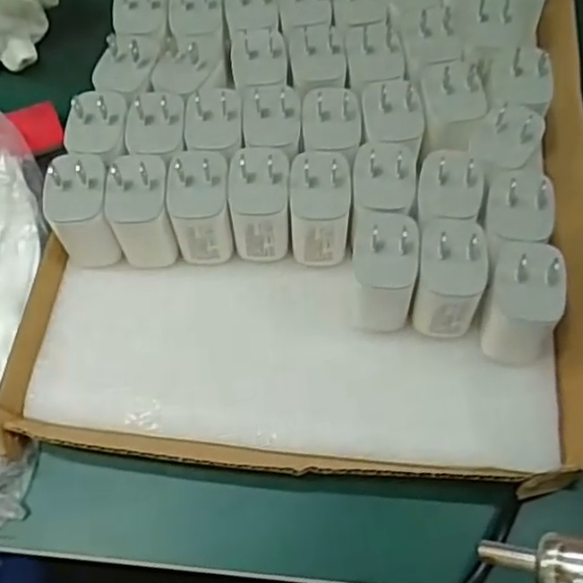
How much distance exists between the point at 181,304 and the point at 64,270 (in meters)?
0.068

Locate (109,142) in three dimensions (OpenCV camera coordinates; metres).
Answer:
(-0.092, -0.076, 0.350)

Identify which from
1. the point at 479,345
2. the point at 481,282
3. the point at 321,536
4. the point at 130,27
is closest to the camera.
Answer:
the point at 481,282

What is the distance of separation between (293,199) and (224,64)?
0.308 ft

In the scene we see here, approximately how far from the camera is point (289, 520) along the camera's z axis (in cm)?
66.9

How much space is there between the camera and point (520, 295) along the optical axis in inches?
11.85

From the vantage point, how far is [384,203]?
13.10 inches

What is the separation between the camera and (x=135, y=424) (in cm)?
32.8

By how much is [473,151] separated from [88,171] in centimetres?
19.0

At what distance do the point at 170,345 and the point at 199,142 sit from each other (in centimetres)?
10.3

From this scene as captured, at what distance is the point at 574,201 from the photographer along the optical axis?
37.6cm

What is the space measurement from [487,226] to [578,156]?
0.322 ft

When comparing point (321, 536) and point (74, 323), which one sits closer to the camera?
point (74, 323)

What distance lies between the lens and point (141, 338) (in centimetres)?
34.8

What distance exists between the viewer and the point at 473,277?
1.014ft

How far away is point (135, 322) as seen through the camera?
1.154 feet

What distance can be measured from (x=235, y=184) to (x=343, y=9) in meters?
0.133

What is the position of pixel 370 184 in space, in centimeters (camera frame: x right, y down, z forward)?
(3.8, -5.2, 33.5)

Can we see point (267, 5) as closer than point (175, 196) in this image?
No

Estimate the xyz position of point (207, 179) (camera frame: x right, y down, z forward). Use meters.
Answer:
(-0.041, -0.054, 0.336)

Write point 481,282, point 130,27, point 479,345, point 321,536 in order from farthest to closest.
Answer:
point 321,536 → point 130,27 → point 479,345 → point 481,282

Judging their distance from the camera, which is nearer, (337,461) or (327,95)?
(337,461)

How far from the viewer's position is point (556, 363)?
1.113 feet
